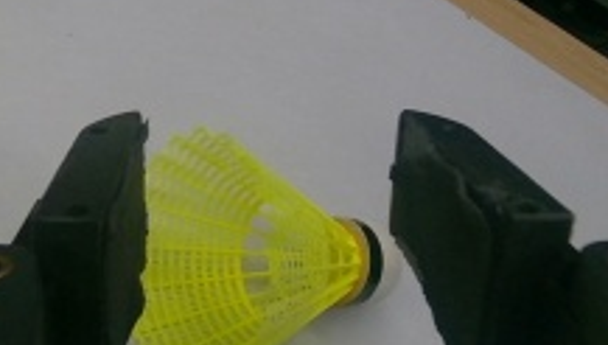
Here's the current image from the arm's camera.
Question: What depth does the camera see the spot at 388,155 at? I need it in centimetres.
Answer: 25.5 centimetres.

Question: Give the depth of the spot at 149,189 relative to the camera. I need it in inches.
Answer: 6.7 inches.

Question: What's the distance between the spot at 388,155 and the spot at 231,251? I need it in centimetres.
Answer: 9.5 centimetres.

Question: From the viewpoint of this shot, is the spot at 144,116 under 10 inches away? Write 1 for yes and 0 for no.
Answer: 1

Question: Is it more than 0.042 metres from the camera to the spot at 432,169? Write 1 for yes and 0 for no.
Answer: 1

